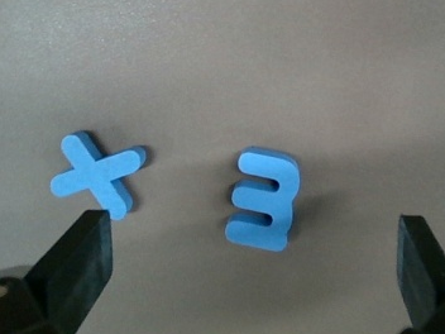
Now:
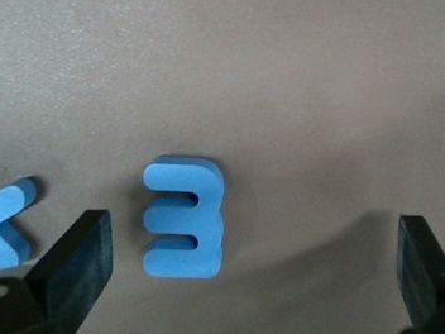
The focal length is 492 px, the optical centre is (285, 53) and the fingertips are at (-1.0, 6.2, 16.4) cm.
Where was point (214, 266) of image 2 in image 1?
[281, 242]
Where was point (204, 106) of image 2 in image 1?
[287, 109]
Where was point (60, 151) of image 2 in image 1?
[170, 129]
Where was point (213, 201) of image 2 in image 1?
[290, 190]
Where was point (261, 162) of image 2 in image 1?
[329, 163]
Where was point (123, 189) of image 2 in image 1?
[216, 168]
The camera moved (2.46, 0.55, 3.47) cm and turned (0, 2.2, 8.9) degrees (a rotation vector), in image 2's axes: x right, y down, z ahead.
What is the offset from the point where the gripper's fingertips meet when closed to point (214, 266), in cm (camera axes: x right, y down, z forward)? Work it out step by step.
In image 1: (281, 242)
Lens distortion: small
Corrected for the turn = (281, 242) rotated by (0, -2.2, -8.9) degrees = (291, 242)
Disparity in x = 291 - 214 = 77 px
Pixels from centre = 291 - 285 = 6 px
Depth = (focal length · move right - pixels from centre · move ahead) / disparity = (492 · 2.46 - 6 · 3.47) / 77 = (1210.32 - 20.82) / 77 = 1189.5 / 77 = 15.4 cm
Right of the camera = (x - centre x) · depth / focal length = (214 - 285) · 15.4 / 492 = -2.2 cm
Down from the camera = (y - centre y) · depth / focal length = (266 - 53) · 15.4 / 492 = 6.7 cm
From the fingertips = (right, down, depth) - fingertips = (-2.2, 6.7, 15.4) - (-1.0, 6.2, 16.4) = (-1.2, 0.5, -1.0) cm
Is that point where the fingertips would close? yes
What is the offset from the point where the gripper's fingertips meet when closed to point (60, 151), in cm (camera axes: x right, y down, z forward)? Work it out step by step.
In image 1: (170, 129)
Lens distortion: small
Corrected for the turn = (170, 129) rotated by (0, -2.2, -8.9) degrees = (163, 148)
Disparity in x = 163 - 60 = 103 px
Pixels from centre = 163 - 285 = -122 px
Depth = (focal length · move right - pixels from centre · move ahead) / disparity = (492 · 2.46 - (-122) · 3.47) / 103 = (1210.32 - (-423.34)) / 103 = 1633.66 / 103 = 15.9 cm
Right of the camera = (x - centre x) · depth / focal length = (60 - 285) · 15.9 / 492 = -7.3 cm
Down from the camera = (y - centre y) · depth / focal length = (151 - 53) · 15.9 / 492 = 3.2 cm
From the fingertips = (right, down, depth) - fingertips = (-7.3, 3.2, 15.9) - (-1.0, 6.2, 16.4) = (-6.3, -3.0, -0.5) cm
Is that point where the fingertips would close? no
